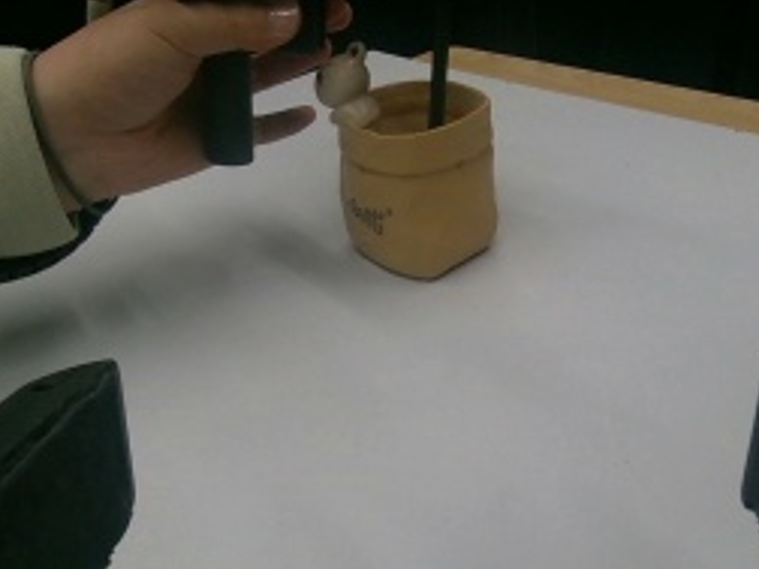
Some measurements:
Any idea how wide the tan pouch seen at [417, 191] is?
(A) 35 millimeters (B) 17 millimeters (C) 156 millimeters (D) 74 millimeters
D
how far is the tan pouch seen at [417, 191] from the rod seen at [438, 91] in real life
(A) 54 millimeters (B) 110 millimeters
A
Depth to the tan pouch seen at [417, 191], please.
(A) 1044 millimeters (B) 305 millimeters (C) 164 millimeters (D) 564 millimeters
B
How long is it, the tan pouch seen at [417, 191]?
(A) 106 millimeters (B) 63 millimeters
A
